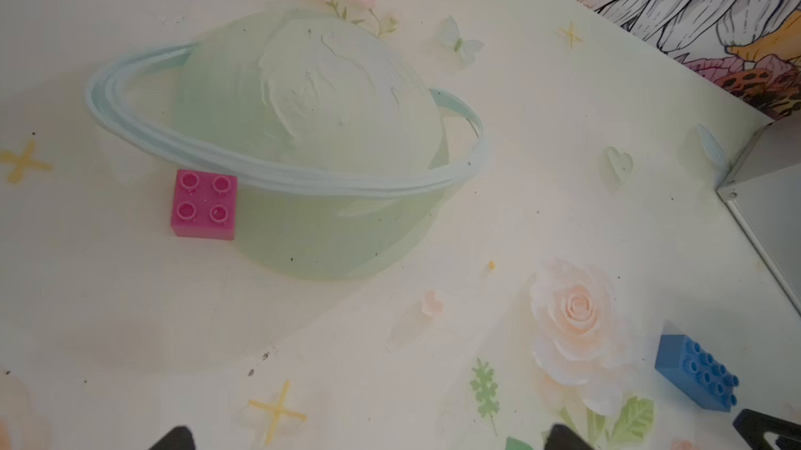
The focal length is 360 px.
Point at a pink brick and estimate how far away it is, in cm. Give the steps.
Pixel: (204, 191)
Opposite edges: (201, 237), (206, 172)
Size in pixels = √((206 - 201)² + (237 - 172)²) = 65 px
Real size ≈ 3.4 cm
Distance from the camera = focal length × real size / size in pixels = 360 × 3.4 / 65 = 18.8 cm
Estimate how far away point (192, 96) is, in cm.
23.1
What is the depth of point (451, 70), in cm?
31.3
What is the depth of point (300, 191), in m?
0.240
